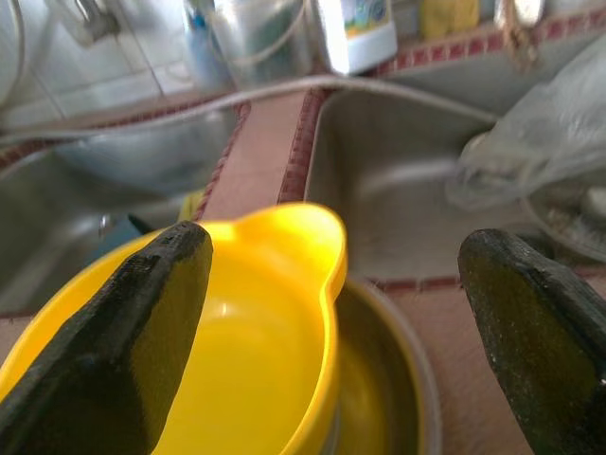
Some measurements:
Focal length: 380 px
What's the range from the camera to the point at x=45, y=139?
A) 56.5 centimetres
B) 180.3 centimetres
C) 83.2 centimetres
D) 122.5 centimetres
A

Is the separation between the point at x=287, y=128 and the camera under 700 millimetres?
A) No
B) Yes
B

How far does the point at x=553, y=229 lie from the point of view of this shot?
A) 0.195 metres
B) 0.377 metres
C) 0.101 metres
B

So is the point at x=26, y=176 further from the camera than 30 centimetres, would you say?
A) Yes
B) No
A

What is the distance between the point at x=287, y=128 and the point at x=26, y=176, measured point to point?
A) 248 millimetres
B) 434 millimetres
B

